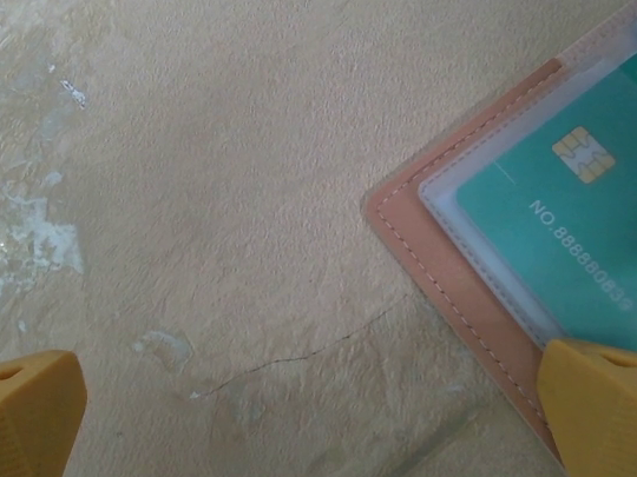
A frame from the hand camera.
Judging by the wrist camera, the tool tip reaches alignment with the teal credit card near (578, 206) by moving up.
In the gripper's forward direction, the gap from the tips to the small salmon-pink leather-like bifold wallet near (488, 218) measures 2 centimeters.
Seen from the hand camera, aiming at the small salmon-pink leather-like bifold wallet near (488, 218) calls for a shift up.
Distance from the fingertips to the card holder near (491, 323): 4 centimeters.
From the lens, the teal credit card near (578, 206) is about 10 centimeters away.
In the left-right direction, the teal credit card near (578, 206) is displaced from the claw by 6 centimeters to the right.
